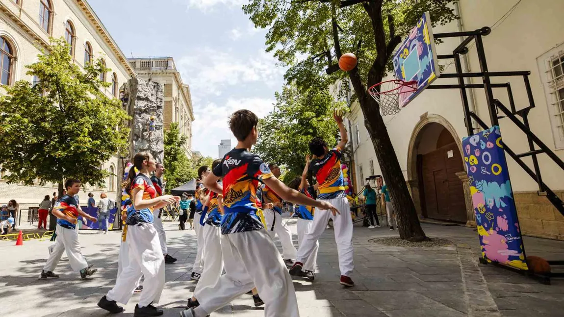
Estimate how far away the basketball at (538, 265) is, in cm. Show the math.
Edge pixels: (527, 264), (550, 265)
Physical size ≈ 30.0 cm
Apparent size = √((550 - 527)² + (265 - 264)²) = 23 px
Focal length ≈ 310 px
Distance from the camera = focal length · physical size / apparent size = 310 · 30.0 / 23 = 404.3 cm
